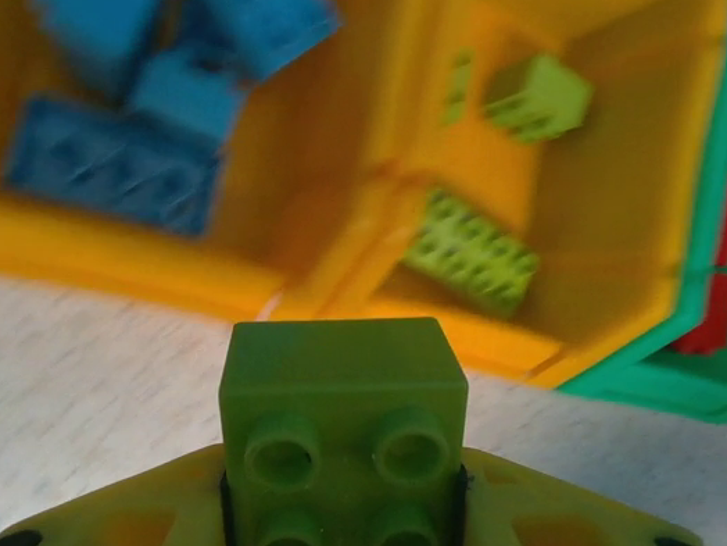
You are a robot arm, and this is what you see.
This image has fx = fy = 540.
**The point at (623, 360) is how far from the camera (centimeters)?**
22.3cm

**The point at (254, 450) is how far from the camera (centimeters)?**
6.7cm

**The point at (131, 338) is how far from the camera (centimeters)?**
20.0cm

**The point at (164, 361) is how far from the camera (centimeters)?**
20.6cm

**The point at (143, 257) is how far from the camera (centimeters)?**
16.1cm

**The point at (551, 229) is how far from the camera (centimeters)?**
25.3cm

